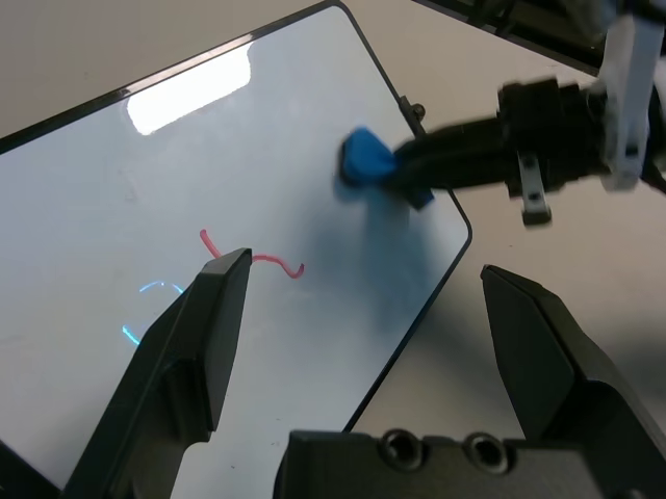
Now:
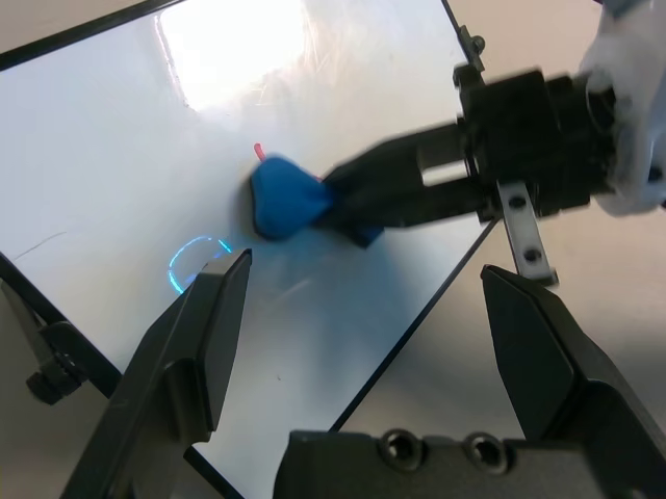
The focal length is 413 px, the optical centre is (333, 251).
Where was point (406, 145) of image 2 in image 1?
moved
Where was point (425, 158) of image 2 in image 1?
moved
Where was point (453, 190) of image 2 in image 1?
moved
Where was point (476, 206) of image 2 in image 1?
moved
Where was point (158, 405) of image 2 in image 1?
on the gripper
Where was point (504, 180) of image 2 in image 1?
moved
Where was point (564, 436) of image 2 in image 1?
on the gripper
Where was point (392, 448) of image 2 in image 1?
on the gripper
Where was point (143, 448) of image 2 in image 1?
on the gripper
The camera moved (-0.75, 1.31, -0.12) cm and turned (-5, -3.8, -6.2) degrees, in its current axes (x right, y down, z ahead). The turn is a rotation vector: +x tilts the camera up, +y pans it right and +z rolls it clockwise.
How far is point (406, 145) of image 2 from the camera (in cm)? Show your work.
Match in image 1: it moved, so can't triangulate
Estimated depth ≈ 18.9 cm
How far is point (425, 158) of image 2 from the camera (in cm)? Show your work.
Match in image 1: it moved, so can't triangulate
Estimated depth ≈ 18.9 cm
